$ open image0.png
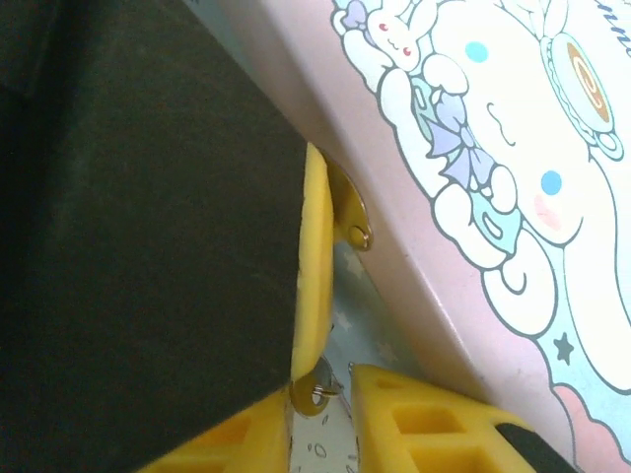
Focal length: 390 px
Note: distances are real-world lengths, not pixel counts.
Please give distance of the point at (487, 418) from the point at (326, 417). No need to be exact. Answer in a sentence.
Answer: The estimated distance from the point at (326, 417) to the point at (487, 418) is 77 mm.
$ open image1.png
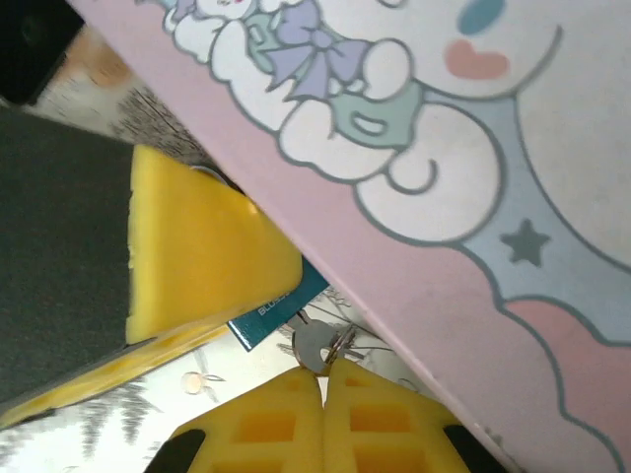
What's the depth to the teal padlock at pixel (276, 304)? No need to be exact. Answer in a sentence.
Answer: From where the picture was taken, the teal padlock at pixel (276, 304) is about 87 mm away.
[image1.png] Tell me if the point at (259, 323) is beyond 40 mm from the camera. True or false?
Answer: true
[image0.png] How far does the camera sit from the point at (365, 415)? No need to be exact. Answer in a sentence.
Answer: The point at (365, 415) has a depth from the camera of 70 mm.
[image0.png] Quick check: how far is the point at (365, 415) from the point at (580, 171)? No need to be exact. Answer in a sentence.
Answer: The distance of the point at (365, 415) from the point at (580, 171) is about 74 mm.
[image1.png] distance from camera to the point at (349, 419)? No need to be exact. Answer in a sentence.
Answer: Relative to the camera, the point at (349, 419) sits at a depth of 67 mm.
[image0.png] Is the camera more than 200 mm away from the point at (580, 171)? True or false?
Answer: false
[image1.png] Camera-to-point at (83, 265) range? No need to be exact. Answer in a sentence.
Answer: The point at (83, 265) appears at a camera distance of 63 mm.
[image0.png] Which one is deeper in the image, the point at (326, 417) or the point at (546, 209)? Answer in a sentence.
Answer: Of the point at (546, 209) and the point at (326, 417), the one farther from the camera is the point at (326, 417).
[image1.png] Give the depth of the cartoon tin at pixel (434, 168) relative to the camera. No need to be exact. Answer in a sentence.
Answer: From where the picture was taken, the cartoon tin at pixel (434, 168) is about 54 mm away.
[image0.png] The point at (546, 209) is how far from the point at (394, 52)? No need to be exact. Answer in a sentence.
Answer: The distance from the point at (394, 52) to the point at (546, 209) is 46 mm.
